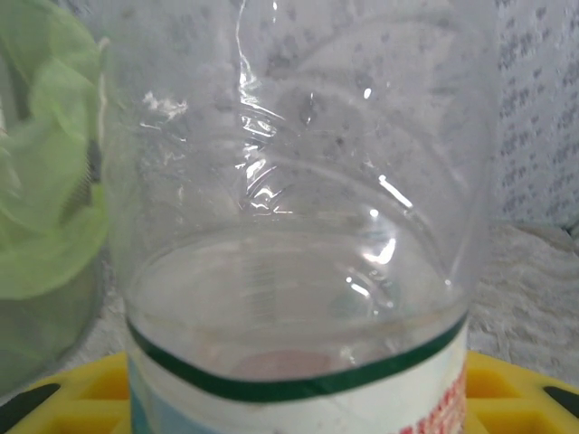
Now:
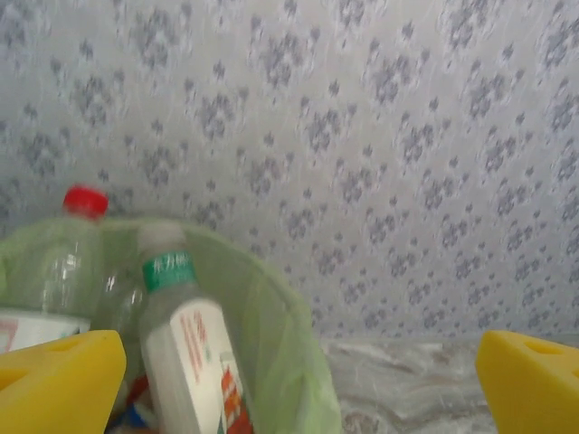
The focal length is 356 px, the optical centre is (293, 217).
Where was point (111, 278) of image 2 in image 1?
out of view
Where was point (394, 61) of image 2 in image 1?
out of view
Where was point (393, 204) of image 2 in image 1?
[291, 17]
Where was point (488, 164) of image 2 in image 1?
out of view
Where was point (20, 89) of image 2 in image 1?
out of view
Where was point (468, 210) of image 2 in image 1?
[384, 38]
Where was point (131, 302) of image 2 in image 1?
out of view
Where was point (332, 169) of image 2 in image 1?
out of view
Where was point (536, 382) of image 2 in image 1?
on the gripper
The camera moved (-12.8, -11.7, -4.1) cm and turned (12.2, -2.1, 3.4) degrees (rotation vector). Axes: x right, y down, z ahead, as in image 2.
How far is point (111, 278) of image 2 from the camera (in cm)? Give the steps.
Match in image 1: out of view, so can't triangulate
Estimated depth ~ 34.0 cm
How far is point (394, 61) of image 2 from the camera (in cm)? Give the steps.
Match in image 1: out of view, so can't triangulate
Estimated depth ~ 35.6 cm
